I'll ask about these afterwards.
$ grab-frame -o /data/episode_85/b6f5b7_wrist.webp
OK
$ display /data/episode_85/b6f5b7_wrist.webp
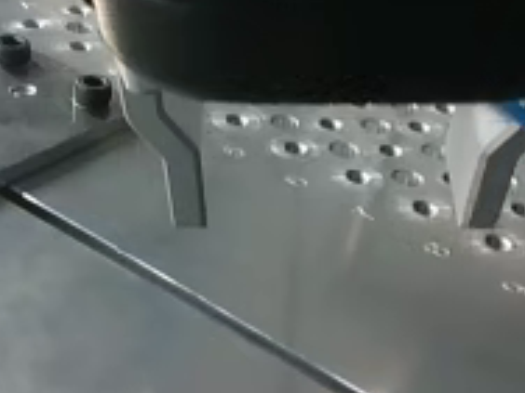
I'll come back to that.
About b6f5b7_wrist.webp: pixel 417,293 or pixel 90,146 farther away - pixel 90,146
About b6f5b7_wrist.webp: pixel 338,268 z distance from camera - 0.191 m
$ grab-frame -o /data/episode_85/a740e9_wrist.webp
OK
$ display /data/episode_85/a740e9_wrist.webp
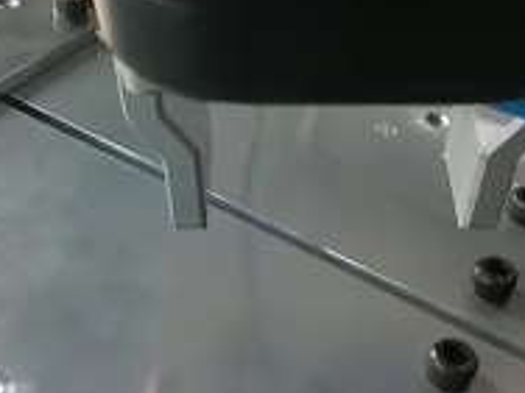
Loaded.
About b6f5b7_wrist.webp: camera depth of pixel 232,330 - 0.170 m
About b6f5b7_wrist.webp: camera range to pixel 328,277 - 0.188 m
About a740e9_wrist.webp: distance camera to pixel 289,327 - 0.176 m
